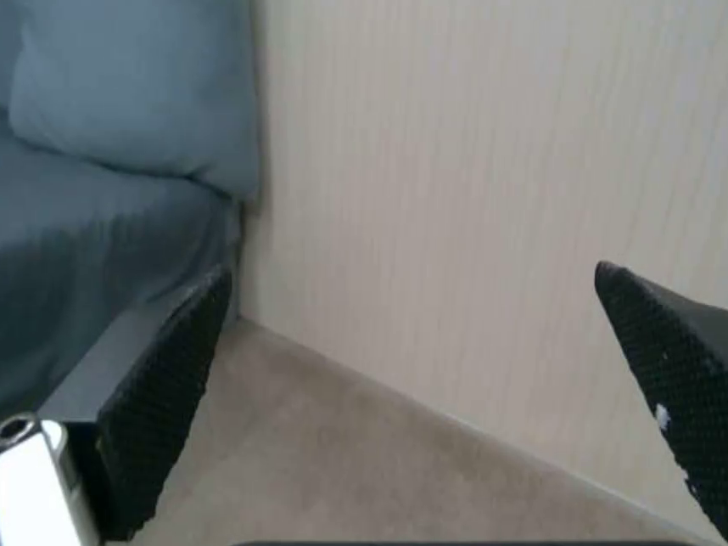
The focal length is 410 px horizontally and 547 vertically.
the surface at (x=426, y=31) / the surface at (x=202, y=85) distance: 432 millimeters
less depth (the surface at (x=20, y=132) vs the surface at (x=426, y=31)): the surface at (x=426, y=31)
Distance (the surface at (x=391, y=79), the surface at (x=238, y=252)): 522 millimeters
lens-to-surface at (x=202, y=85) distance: 794 millimeters
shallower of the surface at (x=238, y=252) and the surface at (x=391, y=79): the surface at (x=391, y=79)
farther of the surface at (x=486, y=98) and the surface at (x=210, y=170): the surface at (x=210, y=170)
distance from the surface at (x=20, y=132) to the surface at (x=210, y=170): 483 millimeters
